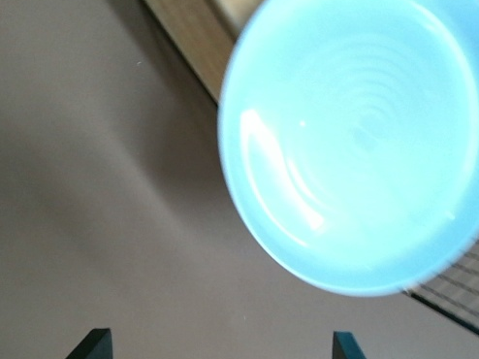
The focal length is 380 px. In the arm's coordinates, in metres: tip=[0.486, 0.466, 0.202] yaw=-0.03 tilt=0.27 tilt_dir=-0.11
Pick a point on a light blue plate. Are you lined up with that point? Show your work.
Light blue plate: pixel (367, 115)
Going straight down, the gripper lands at: (180, 238)
Offset right in the image ~ 0.096 m
Offset up in the image ~ 0.102 m
Image right, in the arm's axes = (cos(yaw), sin(yaw)) = (cos(-0.03), sin(-0.03)) = (1.000, -0.030)
Image up, in the arm's axes = (-sin(yaw), cos(yaw)) = (0.030, 1.000)
Move = offset right * image right + offset up * image up = 0.096 * (1.000, -0.030) + 0.102 * (0.030, 1.000) = (0.099, 0.099) m
New position = tip + move = (0.486, 0.466) + (0.099, 0.099) = (0.585, 0.565) m
Distance to move = sqrt(0.099**2 + 0.099**2) = 0.140 m
Lined up (within 0.02 m)? 0.140 >= 0.02, so no
